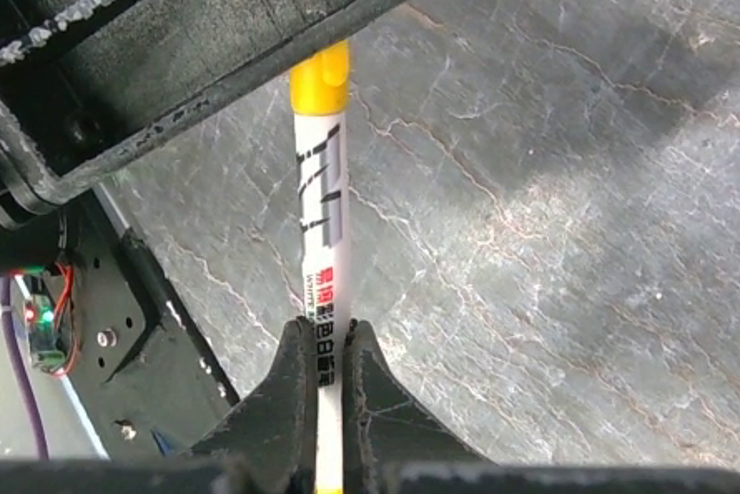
distance left right from fingers to the yellow cap?
0.3 cm to the left
Approach-axis distance from fingertips to the yellow cap, please.
2.4 cm
